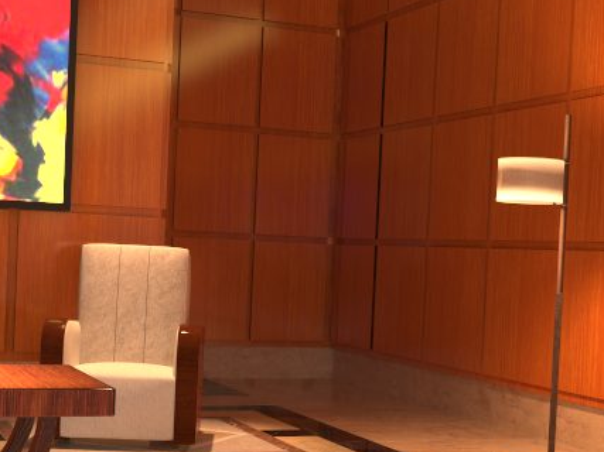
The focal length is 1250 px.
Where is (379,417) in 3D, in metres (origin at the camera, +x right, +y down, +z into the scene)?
(0.47, 1.15, 7.46)

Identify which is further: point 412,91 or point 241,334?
point 241,334

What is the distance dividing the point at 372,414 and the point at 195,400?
197cm

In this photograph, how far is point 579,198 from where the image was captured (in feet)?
21.5

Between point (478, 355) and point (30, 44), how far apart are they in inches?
123

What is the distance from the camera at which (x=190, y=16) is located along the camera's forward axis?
30.5 ft

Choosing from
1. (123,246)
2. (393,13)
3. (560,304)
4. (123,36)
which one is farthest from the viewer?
(393,13)

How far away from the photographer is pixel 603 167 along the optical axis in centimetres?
637

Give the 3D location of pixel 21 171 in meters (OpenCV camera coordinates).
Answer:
(-1.45, -0.28, 6.61)

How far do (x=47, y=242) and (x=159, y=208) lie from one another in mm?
635

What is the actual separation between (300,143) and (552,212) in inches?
124

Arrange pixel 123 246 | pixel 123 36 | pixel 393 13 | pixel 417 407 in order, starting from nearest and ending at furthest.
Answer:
pixel 123 246 < pixel 123 36 < pixel 417 407 < pixel 393 13

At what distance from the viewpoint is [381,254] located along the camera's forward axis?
885 centimetres

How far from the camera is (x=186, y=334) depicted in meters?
5.93

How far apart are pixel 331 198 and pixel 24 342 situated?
11.7ft

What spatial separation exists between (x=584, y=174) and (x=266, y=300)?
352cm

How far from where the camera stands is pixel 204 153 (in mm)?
9301

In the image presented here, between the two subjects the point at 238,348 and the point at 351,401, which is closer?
the point at 351,401

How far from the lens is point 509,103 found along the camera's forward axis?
24.1 feet

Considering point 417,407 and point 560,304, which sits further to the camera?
point 417,407

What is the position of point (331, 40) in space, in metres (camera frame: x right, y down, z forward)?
(0.23, -1.42, 9.67)

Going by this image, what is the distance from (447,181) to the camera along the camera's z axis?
314 inches

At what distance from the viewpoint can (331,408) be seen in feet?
25.5
